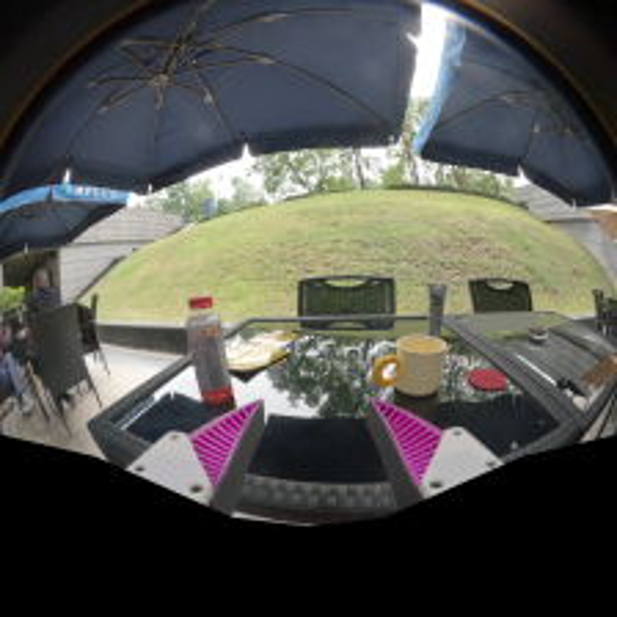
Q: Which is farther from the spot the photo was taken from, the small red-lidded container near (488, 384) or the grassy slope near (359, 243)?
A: The grassy slope.
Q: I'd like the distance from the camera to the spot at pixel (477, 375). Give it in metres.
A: 0.372m.
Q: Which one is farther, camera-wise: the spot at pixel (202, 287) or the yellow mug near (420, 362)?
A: The spot at pixel (202, 287).
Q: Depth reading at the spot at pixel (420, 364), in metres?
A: 0.336m.
